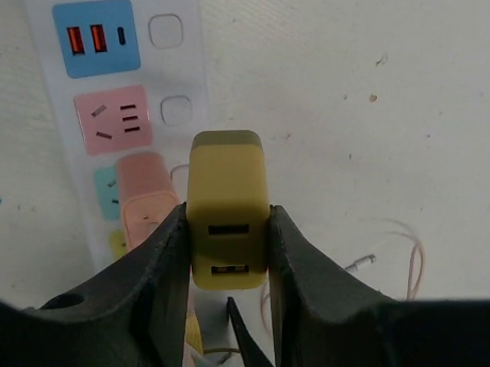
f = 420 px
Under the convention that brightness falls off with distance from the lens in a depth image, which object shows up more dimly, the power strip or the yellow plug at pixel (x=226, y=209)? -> the power strip
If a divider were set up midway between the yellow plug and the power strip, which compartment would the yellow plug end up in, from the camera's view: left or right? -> right
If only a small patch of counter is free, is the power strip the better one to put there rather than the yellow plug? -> no
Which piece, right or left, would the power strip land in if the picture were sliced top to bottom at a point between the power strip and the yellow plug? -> left
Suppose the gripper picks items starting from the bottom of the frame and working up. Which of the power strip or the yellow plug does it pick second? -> the power strip
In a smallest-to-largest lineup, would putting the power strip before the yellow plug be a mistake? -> yes
